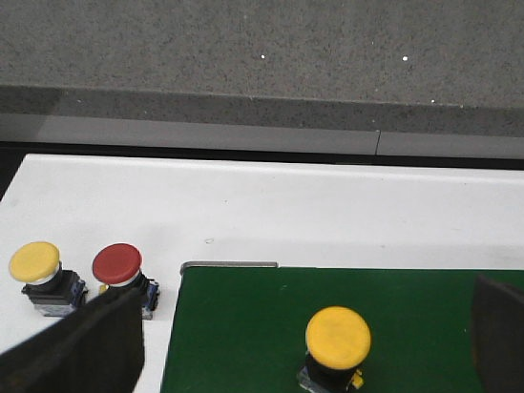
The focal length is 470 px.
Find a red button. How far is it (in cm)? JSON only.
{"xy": [117, 262], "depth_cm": 38.5}
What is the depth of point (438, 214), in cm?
51.4
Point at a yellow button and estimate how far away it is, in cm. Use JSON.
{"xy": [338, 336], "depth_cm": 28.2}
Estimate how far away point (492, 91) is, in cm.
49.6
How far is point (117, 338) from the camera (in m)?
0.087
